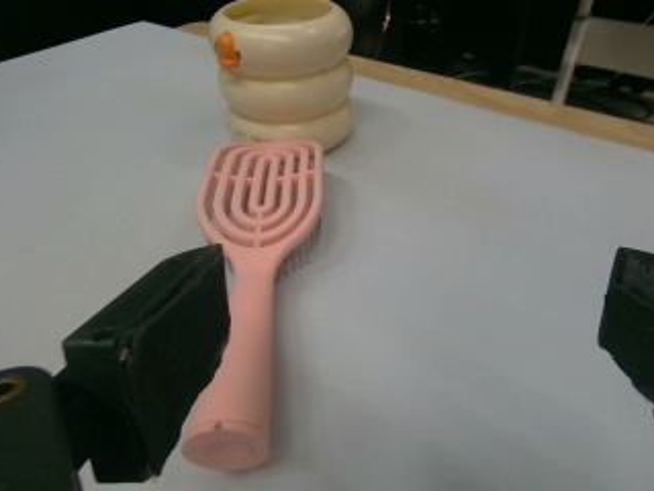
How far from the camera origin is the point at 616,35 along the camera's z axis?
53.27 inches

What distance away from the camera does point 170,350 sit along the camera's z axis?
0.07 m

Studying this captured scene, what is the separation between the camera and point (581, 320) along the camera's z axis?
0.22 m

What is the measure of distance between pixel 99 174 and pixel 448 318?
0.28 metres

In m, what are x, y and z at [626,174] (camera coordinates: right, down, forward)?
(0.228, -0.054, 0.316)

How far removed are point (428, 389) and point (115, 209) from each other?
0.24 meters

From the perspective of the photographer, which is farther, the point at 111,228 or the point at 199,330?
the point at 111,228

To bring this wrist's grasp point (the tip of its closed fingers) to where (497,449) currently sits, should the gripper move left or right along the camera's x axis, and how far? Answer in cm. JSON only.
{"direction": "right", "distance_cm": 5.1}

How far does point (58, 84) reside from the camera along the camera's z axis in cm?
48.8

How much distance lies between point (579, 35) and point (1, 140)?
63.88 inches

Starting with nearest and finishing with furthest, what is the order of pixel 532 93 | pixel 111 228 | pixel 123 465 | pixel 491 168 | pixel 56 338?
pixel 123 465, pixel 56 338, pixel 111 228, pixel 491 168, pixel 532 93

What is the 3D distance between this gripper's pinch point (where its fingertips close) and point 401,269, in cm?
14.9

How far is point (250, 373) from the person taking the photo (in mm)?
177

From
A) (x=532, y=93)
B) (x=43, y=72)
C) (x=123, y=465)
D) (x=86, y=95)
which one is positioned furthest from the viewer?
(x=532, y=93)

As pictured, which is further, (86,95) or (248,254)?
(86,95)

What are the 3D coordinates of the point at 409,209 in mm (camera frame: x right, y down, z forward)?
(57, -24, 299)

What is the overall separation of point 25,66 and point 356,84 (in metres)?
0.38

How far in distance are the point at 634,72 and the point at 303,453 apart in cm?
171.8

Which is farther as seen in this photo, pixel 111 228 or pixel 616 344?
pixel 111 228

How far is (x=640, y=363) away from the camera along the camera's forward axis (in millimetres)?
75

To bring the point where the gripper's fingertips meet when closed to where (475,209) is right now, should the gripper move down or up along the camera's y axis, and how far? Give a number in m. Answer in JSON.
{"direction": "up", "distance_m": 0.031}

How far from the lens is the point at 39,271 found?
277mm

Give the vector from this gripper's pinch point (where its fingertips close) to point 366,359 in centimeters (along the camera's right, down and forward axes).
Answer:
(0.0, 4.9, 10.4)

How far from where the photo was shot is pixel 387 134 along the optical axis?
379mm

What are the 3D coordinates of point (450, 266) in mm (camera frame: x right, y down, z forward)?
(73, 13, 256)

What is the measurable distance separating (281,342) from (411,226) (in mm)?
117

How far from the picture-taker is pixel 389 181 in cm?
32.5
